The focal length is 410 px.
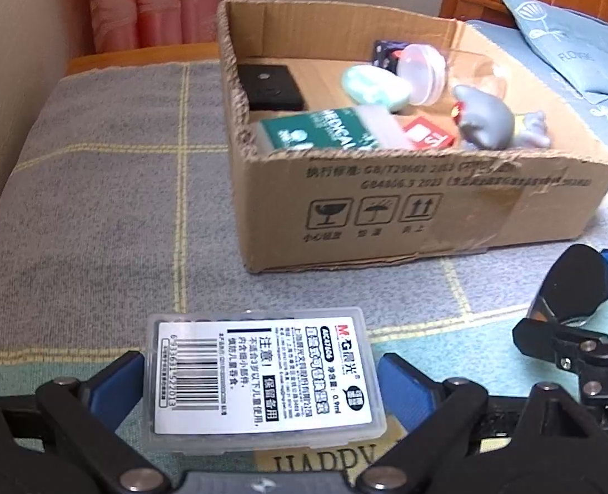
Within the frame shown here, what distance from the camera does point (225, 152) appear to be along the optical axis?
11.19 inches

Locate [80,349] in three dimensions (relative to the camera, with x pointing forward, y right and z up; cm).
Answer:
(17.6, -10.8, -5.0)

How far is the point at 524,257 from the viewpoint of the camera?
0.255m

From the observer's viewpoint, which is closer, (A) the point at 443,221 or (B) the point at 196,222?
(A) the point at 443,221

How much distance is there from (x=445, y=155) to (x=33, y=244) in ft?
0.742

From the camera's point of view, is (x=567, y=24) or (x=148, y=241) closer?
(x=148, y=241)

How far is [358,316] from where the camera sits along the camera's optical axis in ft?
0.526

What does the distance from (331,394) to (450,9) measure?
1.273 m

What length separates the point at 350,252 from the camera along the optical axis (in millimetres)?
217

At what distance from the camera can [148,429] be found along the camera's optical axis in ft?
0.400

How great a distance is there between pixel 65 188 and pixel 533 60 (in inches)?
43.62

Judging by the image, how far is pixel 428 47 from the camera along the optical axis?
0.302 meters

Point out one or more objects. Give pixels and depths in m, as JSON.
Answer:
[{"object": "grey checked bedspread", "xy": [100, 196], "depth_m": 0.237}, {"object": "white barcode label", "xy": [264, 378], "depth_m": 0.139}, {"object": "open cardboard box", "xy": [406, 214], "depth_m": 0.204}]

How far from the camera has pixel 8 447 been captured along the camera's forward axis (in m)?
0.054

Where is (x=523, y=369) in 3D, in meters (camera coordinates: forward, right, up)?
(0.201, 0.124, -0.066)

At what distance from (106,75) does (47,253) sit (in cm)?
21.8

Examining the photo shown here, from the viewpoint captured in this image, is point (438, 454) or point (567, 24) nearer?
point (438, 454)

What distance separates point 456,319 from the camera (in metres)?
0.217
